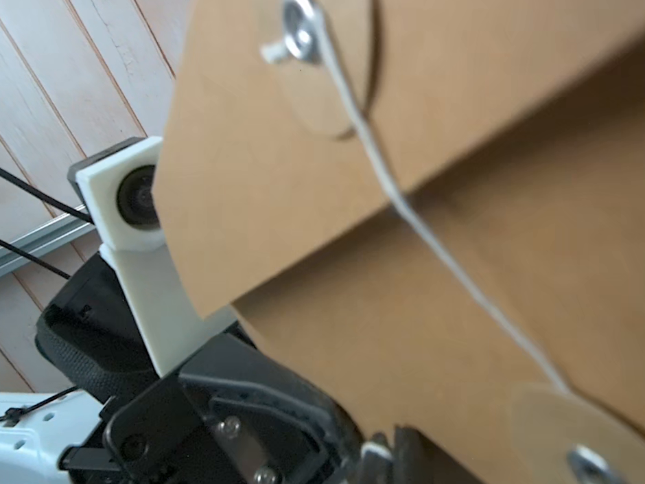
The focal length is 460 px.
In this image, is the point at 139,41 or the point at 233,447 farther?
the point at 139,41

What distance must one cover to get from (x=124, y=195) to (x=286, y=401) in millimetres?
82

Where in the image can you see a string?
(407, 209)

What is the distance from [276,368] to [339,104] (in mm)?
111

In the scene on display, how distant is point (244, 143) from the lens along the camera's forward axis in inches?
3.01

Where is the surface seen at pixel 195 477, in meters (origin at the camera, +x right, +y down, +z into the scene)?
(-0.042, 0.074, 0.176)

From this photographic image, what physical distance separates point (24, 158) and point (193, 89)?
632 millimetres

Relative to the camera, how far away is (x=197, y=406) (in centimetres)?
16.8

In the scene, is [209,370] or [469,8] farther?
[209,370]

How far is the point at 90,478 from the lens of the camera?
296 mm

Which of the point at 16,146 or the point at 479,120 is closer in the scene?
the point at 479,120

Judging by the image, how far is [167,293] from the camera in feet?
0.60

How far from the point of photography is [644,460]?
52mm

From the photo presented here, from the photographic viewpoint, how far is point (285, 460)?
163mm

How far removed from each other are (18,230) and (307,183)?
0.68 m

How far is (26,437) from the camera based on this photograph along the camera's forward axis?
32.1 centimetres

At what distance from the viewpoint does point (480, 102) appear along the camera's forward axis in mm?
39

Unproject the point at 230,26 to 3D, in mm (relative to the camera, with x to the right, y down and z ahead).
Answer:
(-12, -28, 64)
